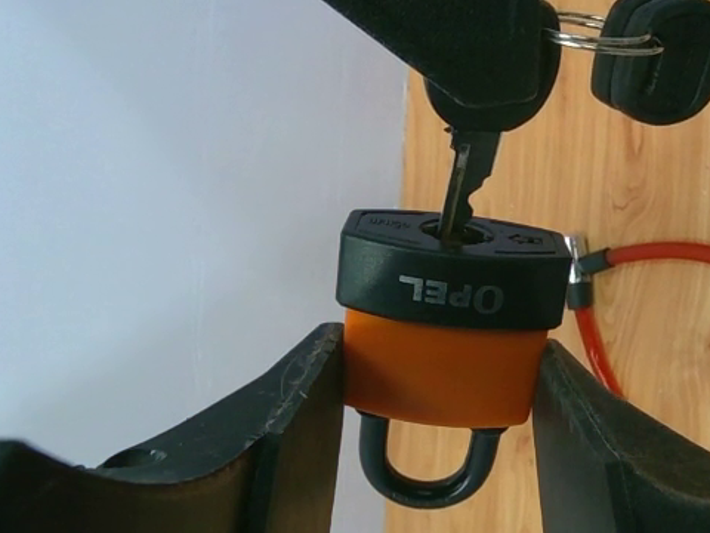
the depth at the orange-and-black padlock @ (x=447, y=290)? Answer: I'd say 11.9cm.
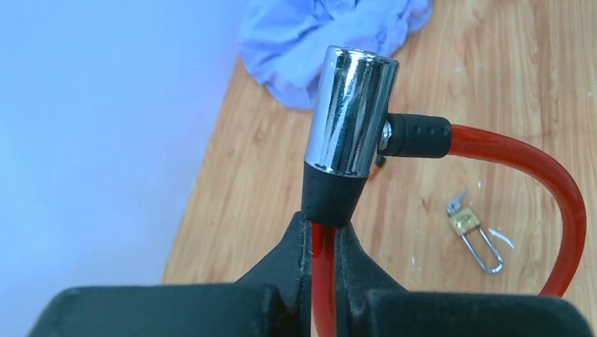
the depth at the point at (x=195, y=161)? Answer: I'd say 79.8cm.
